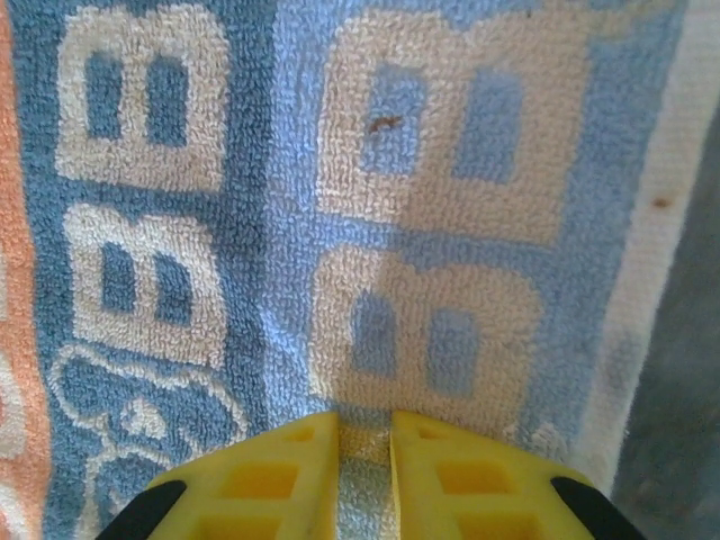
Q1. Check whether the towel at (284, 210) sits less than 11 centimetres away from the jaw tips.
A1. Yes

